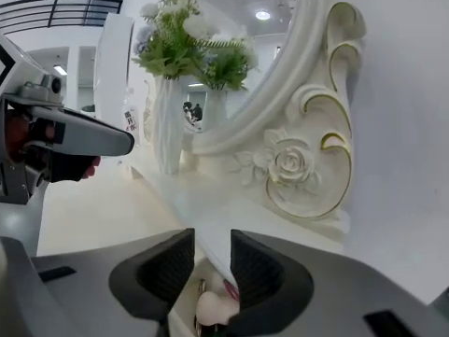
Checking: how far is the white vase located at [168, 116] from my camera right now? I'd estimate 275 mm.
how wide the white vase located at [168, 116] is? Close to 64 mm.
